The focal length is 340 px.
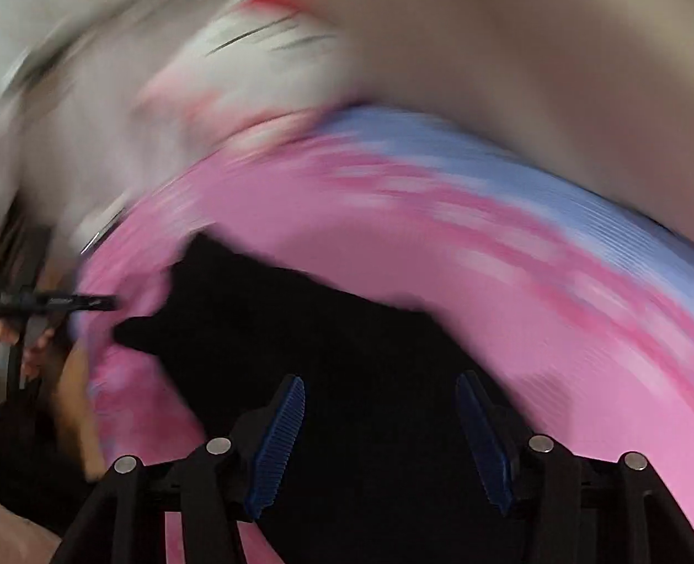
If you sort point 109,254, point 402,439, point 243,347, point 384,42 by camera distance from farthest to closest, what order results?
point 109,254 > point 384,42 > point 243,347 > point 402,439

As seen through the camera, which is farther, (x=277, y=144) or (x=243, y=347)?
(x=277, y=144)

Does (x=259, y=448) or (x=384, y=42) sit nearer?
(x=259, y=448)

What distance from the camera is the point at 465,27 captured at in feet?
1.005

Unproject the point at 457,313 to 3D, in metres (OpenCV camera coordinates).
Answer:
(0.112, 0.032, 0.335)

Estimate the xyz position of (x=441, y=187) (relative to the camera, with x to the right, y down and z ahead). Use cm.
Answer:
(13.6, -13.8, 47.4)

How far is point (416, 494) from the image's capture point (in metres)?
0.211

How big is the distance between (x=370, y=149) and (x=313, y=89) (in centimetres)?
17.8

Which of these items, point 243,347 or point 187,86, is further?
point 187,86

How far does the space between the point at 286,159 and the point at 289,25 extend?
280 millimetres

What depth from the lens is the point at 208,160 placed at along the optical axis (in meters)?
0.679

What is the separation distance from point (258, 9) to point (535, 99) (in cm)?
55.4

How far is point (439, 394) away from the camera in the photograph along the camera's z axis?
0.840 ft

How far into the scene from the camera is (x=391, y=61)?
1.561 feet

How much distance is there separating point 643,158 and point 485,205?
0.741ft

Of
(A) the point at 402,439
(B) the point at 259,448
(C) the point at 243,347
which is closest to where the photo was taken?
(B) the point at 259,448

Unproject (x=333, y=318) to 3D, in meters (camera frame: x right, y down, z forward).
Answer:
(-0.013, 0.035, 0.332)

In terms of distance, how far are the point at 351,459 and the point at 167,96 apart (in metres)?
0.693

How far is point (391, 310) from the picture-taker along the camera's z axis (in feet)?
1.043

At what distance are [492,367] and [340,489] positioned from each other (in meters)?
0.170

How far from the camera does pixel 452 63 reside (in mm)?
380

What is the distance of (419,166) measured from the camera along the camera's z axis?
52.1cm

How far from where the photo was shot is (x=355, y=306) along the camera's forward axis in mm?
332
